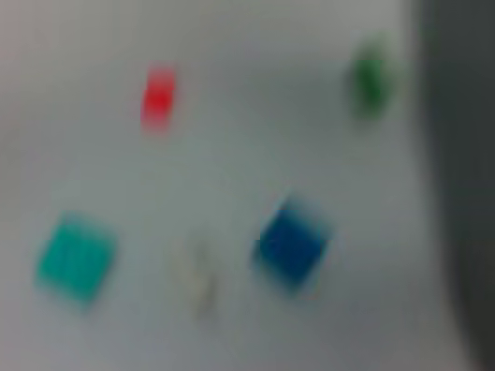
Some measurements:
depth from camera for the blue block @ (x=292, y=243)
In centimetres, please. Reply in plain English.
Measured from the camera, the blue block @ (x=292, y=243) is 29.0 centimetres away.
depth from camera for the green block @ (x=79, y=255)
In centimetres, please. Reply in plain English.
Measured from the camera, the green block @ (x=79, y=255) is 28.0 centimetres away.
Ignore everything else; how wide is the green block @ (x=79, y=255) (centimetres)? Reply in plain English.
From the image, the width of the green block @ (x=79, y=255) is estimated at 3.3 centimetres.
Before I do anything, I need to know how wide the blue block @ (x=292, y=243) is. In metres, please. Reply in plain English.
The blue block @ (x=292, y=243) is approximately 0.031 metres in width.
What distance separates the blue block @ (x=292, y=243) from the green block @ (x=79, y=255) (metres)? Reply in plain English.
The distance separating the blue block @ (x=292, y=243) and the green block @ (x=79, y=255) is roughly 0.108 metres.
